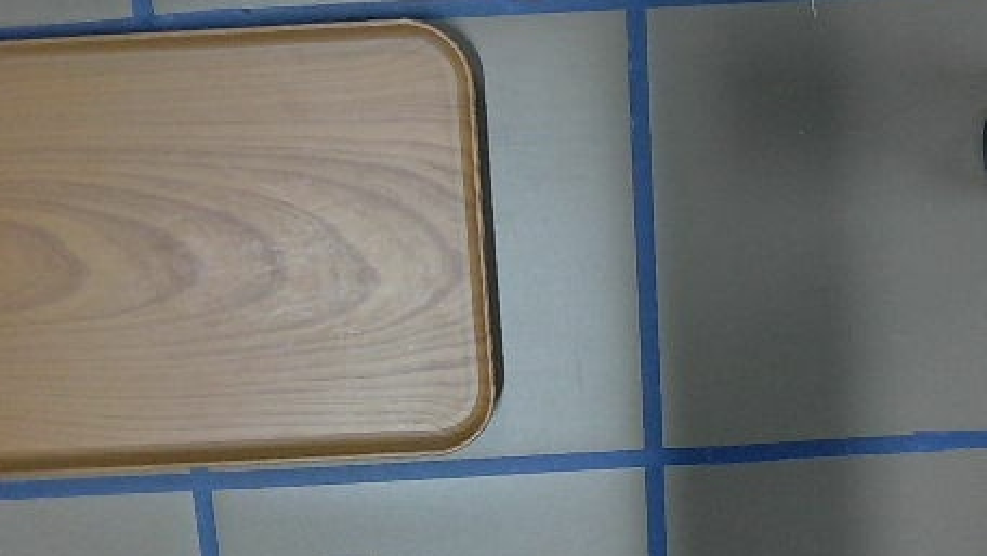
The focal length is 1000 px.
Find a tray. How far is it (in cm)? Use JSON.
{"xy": [187, 247], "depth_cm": 51.3}
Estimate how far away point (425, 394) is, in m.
0.527
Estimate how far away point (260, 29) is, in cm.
48.8
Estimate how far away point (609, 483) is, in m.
0.538
